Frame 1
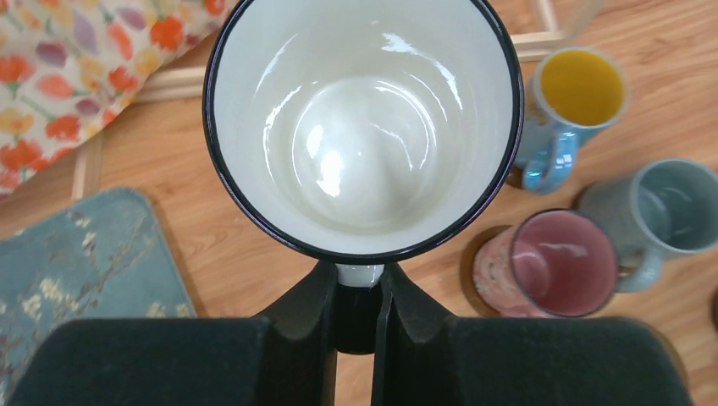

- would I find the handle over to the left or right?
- right
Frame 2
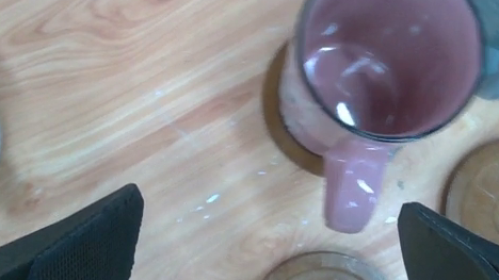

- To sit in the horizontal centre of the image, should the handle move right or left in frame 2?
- left
